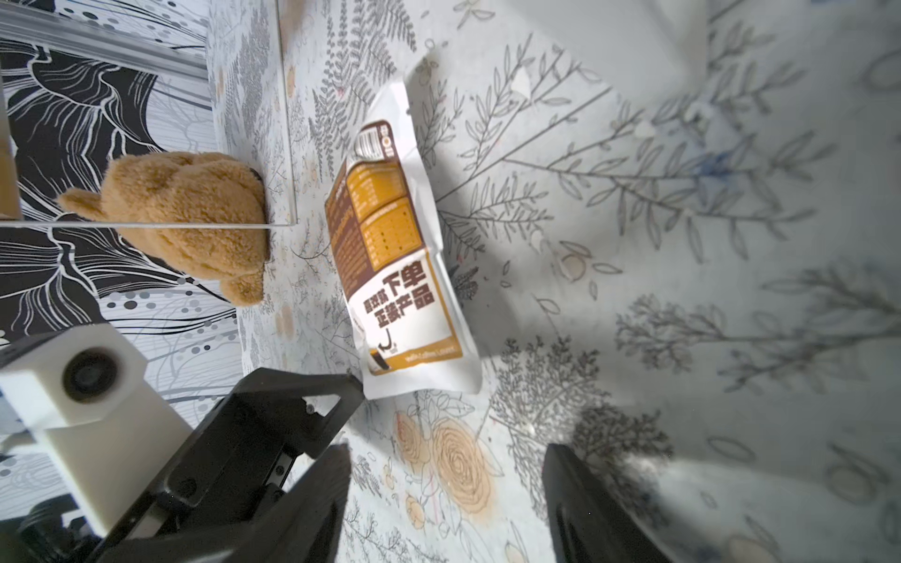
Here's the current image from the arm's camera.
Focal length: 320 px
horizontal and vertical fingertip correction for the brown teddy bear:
left: 0.274 m; up: 0.030 m
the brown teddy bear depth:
0.300 m
